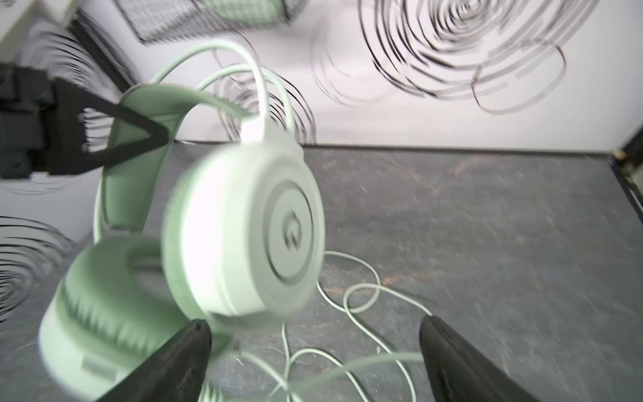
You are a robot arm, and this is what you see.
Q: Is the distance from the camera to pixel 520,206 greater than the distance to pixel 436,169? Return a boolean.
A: false
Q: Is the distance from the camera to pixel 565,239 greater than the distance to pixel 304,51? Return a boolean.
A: false
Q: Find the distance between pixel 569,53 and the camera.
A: 34.6 cm
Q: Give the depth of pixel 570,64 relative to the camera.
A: 35.5 cm
